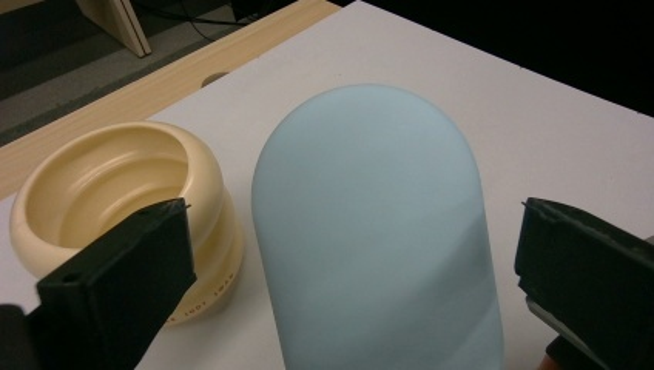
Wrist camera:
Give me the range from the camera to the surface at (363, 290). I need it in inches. 3.7in.
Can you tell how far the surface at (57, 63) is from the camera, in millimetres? Close to 1497mm.
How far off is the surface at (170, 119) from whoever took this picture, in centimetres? Estimated at 34.7cm.
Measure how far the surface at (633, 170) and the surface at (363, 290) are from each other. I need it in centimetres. The distance is about 35.6cm.
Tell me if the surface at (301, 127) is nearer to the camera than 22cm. Yep
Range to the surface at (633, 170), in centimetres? The depth is 31.2cm.
